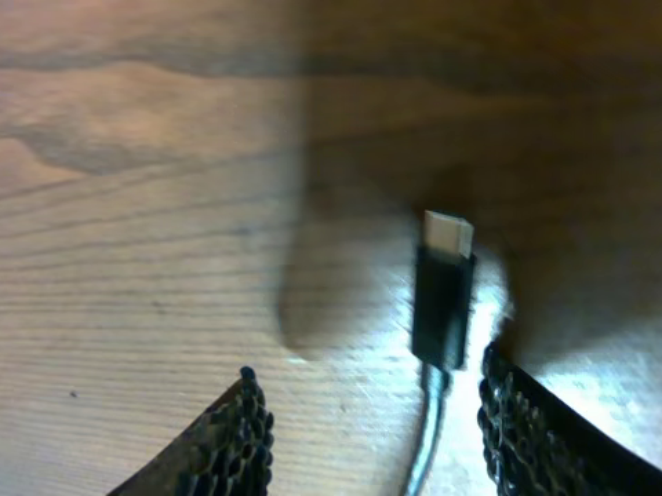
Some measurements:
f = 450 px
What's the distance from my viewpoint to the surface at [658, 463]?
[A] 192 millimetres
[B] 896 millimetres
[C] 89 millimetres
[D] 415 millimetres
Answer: [C]
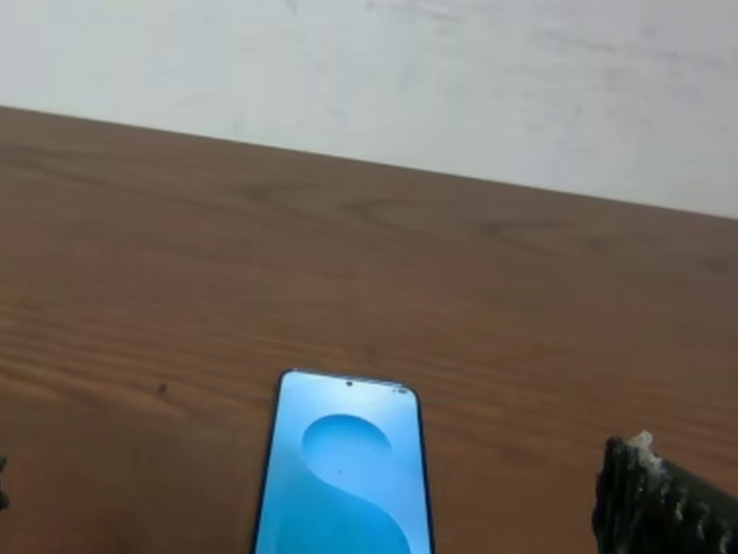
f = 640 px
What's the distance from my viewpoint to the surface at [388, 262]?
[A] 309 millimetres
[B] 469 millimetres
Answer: [B]
